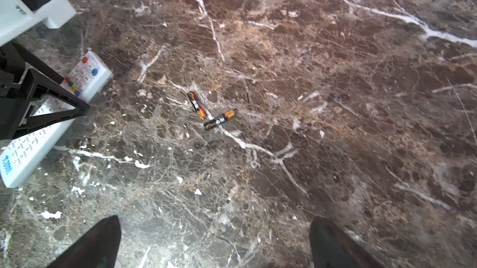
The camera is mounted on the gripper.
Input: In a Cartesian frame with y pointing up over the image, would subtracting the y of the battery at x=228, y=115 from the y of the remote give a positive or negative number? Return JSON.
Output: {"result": "negative"}
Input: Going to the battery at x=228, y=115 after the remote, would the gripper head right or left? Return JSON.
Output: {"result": "right"}
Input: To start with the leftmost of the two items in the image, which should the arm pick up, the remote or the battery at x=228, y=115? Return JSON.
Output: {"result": "the remote"}
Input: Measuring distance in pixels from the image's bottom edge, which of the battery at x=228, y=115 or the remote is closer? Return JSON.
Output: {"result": "the remote"}
